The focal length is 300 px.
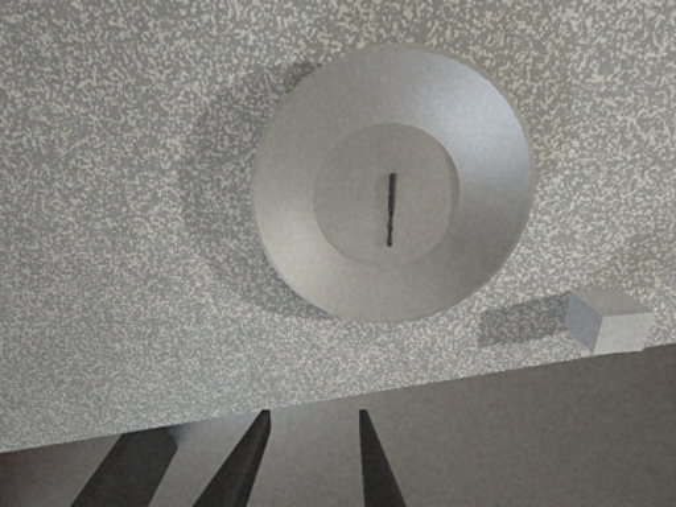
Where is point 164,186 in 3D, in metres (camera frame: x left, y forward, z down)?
(0.133, 0.233, -0.051)

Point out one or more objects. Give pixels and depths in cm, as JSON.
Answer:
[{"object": "plate", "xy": [351, 161], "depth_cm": 21.7}, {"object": "block", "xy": [608, 320], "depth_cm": 22.7}]

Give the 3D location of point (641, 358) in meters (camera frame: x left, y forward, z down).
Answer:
(-1.111, 1.113, 0.385)

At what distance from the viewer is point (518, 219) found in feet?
0.691

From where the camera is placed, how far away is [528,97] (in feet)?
0.656

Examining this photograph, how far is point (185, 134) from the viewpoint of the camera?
0.710 ft

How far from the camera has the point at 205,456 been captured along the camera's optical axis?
4.708 feet

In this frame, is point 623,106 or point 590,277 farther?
point 590,277

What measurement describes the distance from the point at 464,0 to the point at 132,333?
37.3cm

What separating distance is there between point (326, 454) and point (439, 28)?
1.622 metres

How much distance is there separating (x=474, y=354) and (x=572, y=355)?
0.091 metres

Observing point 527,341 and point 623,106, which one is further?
point 527,341

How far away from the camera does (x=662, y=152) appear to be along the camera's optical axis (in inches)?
8.32

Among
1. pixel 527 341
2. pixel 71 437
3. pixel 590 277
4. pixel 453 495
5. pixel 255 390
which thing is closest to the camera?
pixel 590 277

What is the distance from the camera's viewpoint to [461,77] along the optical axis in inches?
7.00

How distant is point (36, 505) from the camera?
1.661 metres

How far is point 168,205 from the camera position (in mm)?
239

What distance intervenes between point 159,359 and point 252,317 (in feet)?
0.378
